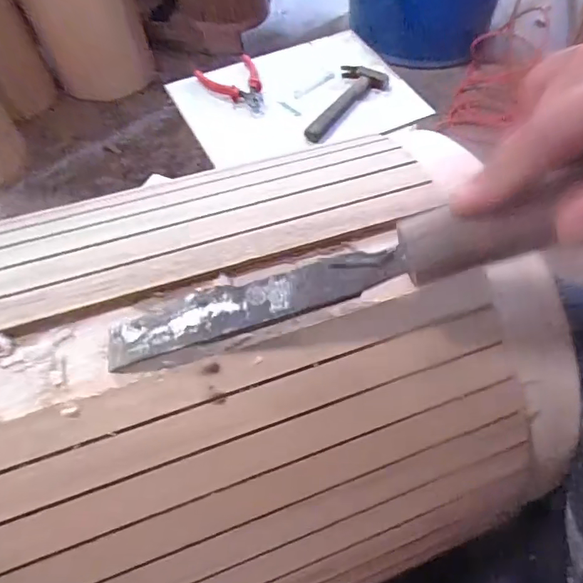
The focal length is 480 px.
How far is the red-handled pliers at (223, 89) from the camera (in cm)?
84.7
